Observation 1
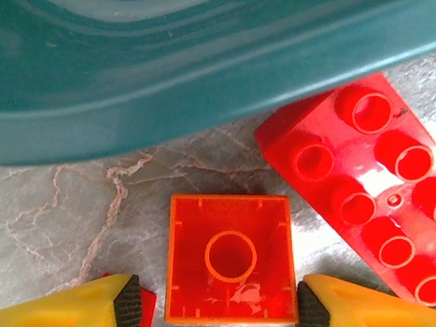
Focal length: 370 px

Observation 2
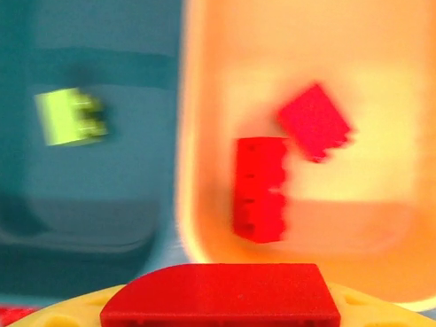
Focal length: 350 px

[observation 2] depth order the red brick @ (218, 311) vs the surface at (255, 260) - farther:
The surface at (255, 260)
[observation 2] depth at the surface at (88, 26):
25 centimeters
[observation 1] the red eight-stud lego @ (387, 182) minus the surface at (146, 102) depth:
6 centimeters
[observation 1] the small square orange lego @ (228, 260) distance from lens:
9 centimeters
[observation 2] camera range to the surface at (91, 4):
25 centimeters
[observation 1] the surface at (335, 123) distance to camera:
8 centimeters
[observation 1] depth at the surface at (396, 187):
9 centimeters
